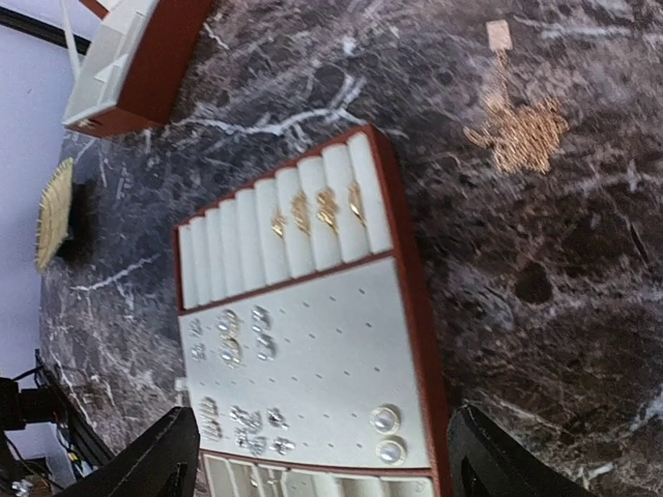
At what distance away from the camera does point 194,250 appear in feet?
0.709

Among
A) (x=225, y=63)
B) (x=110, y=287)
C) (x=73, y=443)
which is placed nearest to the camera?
(x=225, y=63)

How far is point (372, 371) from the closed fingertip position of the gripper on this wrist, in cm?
4.9

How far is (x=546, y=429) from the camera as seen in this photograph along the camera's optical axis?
11.3cm

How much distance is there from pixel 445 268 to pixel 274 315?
0.084 meters

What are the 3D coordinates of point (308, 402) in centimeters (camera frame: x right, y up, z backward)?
(-0.6, -7.0, -15.3)

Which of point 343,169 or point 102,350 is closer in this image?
point 343,169

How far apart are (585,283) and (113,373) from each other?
0.408 m

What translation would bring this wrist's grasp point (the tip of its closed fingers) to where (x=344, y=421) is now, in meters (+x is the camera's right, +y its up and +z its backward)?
(0.009, -0.023, -0.048)

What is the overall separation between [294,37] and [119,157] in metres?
0.270

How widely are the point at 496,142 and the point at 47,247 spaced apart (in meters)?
0.666

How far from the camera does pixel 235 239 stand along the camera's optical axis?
0.195 m

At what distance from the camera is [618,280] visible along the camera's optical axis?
0.105m

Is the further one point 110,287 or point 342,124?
point 110,287

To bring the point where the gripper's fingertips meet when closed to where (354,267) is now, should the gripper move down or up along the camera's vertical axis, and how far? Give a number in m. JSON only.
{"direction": "up", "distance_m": 0.044}

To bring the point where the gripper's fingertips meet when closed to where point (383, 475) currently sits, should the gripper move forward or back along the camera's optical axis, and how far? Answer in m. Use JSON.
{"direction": "forward", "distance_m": 0.034}

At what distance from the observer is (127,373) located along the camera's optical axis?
0.302 m

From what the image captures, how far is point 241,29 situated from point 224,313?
235mm

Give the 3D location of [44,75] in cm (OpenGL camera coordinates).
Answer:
(-64.4, 40.4, -57.9)

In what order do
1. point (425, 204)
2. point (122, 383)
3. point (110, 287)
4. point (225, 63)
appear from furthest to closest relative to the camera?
point (110, 287), point (122, 383), point (225, 63), point (425, 204)

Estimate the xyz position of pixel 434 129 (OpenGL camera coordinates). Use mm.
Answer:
(54, 57, -158)

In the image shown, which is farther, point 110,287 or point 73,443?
point 73,443

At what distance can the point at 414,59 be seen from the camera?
167 mm

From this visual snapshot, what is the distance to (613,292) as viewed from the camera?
106 mm

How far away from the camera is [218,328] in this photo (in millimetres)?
191

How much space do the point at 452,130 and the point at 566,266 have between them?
8.0 cm

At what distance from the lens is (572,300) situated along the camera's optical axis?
11.6 cm
